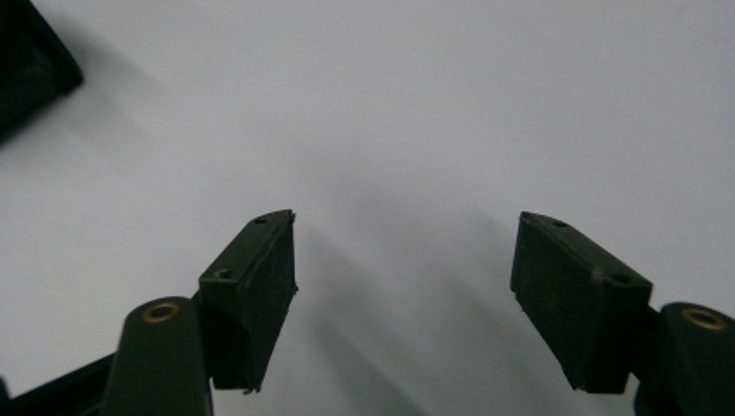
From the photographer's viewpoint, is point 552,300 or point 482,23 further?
point 482,23

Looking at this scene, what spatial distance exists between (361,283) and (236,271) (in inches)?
2.34

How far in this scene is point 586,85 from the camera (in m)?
0.162

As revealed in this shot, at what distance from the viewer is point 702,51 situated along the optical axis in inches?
6.74

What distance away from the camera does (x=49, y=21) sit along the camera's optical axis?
18.5 centimetres

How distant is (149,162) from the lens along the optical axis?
0.472 ft

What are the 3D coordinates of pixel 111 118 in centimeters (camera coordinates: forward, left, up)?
(15.5, 10.5, 3.7)

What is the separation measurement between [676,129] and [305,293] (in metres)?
0.158

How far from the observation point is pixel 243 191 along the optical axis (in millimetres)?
138

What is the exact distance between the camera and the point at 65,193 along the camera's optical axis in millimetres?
138

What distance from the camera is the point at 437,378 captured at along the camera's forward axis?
10.7 centimetres

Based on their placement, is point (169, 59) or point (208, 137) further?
point (169, 59)

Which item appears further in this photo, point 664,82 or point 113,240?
point 664,82

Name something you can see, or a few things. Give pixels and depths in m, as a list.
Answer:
- pouch [30,65]: 0.140 m

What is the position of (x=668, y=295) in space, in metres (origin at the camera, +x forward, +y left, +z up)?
(0.117, -0.095, -0.028)

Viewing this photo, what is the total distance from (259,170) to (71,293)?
2.82 inches

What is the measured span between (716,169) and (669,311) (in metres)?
0.118

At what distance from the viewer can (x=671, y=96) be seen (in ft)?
0.520
